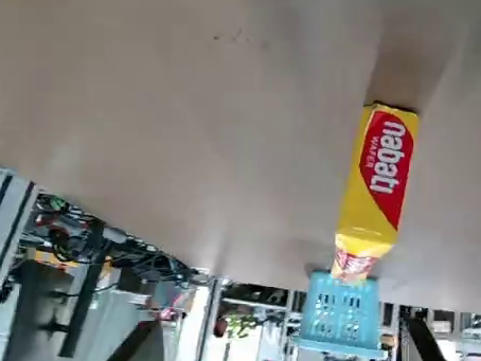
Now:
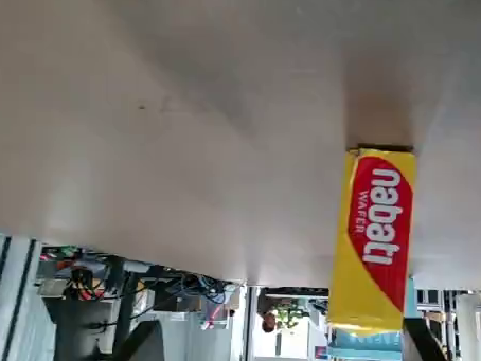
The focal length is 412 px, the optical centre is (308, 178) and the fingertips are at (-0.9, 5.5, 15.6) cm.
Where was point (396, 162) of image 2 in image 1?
[403, 118]
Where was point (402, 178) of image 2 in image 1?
[406, 131]
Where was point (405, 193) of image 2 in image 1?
[408, 142]
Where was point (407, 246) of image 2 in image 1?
[405, 182]
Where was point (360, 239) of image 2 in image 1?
[369, 172]
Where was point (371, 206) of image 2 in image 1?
[380, 149]
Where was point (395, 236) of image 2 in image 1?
[397, 173]
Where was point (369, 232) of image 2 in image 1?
[376, 168]
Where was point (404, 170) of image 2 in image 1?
[408, 126]
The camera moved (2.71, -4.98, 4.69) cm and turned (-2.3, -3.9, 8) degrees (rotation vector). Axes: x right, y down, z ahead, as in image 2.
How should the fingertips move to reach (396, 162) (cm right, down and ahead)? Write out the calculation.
In image 1: (403, 118)
Lens distortion: small
Corrected for the turn = (403, 118) rotated by (2.3, 3.9, -8) degrees = (423, 85)
Parallax in y = 85 - 162 = -77 px
Pixels from centre = 85 - 178 = -93 px
Depth = (focal length × move down - pixels from centre × move ahead) / parallax = (412 × (-4.98) - (-93) × 4.69) / (-77) = (-2051.76 - (-436.17)) / (-77) = -1615.59 / (-77) = 21.0 cm
Right of the camera = (x - centre x) × depth / focal length = (396 - 308) × 21.0 / 412 = 4.5 cm
Down from the camera = (y - centre y) × depth / focal length = (162 - 178) × 21.0 / 412 = -0.8 cm
From the fingertips = (right, down, depth) - fingertips = (4.5, -0.8, 21.0) - (-0.9, 5.5, 15.6) = (5.4, -6.3, 5.4) cm
If I closed now, would that point be between the fingertips? no
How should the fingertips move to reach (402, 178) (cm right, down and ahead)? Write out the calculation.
In image 1: (406, 131)
Lens distortion: small
Corrected for the turn = (406, 131) rotated by (2.3, 3.9, -8) degrees = (428, 98)
Parallax in y = 98 - 178 = -80 px
Pixels from centre = 98 - 178 = -80 px
Depth = (focal length × move down - pixels from centre × move ahead) / parallax = (412 × (-4.98) - (-80) × 4.69) / (-80) = (-2051.76 - (-375.2)) / (-80) = -1676.56 / (-80) = 21.0 cm
Right of the camera = (x - centre x) × depth / focal length = (402 - 308) × 21.0 / 412 = 4.8 cm
Down from the camera = (y - centre y) × depth / focal length = (178 - 178) × 21.0 / 412 = 0.0 cm
From the fingertips = (right, down, depth) - fingertips = (4.8, 0.0, 21.0) - (-0.9, 5.5, 15.6) = (5.7, -5.5, 5.4) cm
If I closed now, would that point be between the fingertips? no
